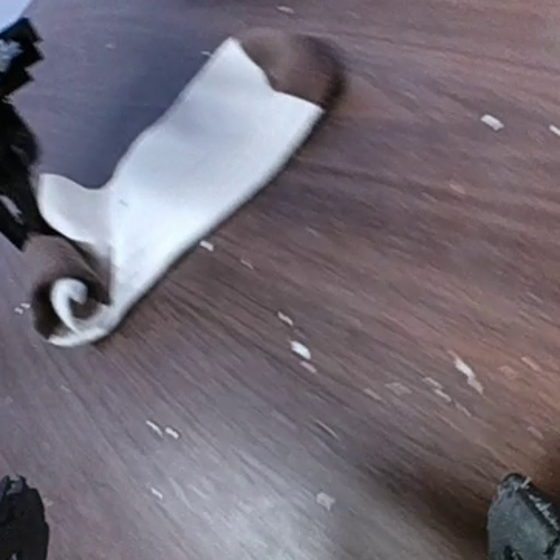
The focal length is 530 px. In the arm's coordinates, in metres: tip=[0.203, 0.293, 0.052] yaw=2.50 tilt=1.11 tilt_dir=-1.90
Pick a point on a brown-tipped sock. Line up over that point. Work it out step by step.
Brown-tipped sock: pixel (302, 65)
Going straight down, the gripper lands at: (349, 522)
Error right in the picture ≈ 0.004 m
Error up in the picture ≈ 0.163 m
Picture right, in the arm's axes = (cos(yaw), sin(yaw)) = (cos(2.50), sin(2.50)) = (-0.801, 0.598)
Picture up, in the arm's axes = (-sin(yaw), cos(yaw)) = (-0.598, -0.801)
Move = error right × picture right + error up × picture up = 0.004 × (-0.801, 0.598) + 0.163 × (-0.598, -0.801) = (-0.101, -0.128) m
Goal = tip + move = (0.203, 0.293) + (-0.101, -0.128) = (0.102, 0.165) m
Length of the move = √((-0.101)² + (-0.128)²) = 0.163 m
Lined up before the move (within 0.02 m)? 0.163 ≥ 0.02, so no
